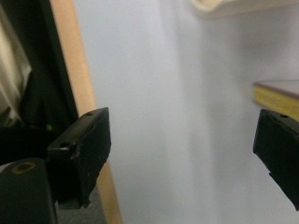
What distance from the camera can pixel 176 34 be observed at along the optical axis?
21.6 centimetres

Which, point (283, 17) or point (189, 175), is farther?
point (189, 175)

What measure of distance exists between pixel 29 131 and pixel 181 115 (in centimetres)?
26.0

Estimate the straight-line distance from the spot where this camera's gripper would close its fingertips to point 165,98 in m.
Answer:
0.125

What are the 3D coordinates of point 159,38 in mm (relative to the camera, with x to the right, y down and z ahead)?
(11, -80, 219)

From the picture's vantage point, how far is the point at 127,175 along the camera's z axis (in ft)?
0.869

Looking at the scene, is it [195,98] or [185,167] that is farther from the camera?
[185,167]

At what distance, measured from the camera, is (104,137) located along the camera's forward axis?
0.094m

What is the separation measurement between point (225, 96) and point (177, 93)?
55 millimetres

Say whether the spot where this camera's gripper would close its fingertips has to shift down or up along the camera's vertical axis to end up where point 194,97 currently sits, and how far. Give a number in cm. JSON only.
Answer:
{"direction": "up", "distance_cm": 2.3}

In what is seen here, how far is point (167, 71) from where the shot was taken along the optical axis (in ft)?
0.744

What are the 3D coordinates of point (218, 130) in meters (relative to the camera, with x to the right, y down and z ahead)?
(0.083, 0.022, 0.236)

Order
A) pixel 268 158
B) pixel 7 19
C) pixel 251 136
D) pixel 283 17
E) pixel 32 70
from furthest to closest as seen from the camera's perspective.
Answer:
pixel 32 70 > pixel 7 19 > pixel 251 136 > pixel 283 17 > pixel 268 158

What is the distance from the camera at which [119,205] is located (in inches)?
10.95

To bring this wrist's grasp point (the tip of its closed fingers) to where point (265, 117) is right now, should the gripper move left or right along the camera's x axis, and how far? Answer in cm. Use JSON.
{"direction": "right", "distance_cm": 3.6}

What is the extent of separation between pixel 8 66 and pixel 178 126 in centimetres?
23.5

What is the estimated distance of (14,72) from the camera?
0.930 ft

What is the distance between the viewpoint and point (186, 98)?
0.760ft

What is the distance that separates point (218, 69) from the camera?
8.63 inches

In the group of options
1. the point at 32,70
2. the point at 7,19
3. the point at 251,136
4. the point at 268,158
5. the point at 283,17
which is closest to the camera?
the point at 268,158

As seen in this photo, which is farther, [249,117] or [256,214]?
[256,214]

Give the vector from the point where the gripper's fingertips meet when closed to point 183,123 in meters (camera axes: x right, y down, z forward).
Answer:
(0.025, 0.007, 0.128)

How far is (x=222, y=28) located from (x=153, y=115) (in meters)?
0.121

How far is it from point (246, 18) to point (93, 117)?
196mm

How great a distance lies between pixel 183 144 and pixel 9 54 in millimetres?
249

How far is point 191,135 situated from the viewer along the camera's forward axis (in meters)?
0.242

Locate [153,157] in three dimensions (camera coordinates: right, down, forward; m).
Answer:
(0.005, 0.057, 0.255)
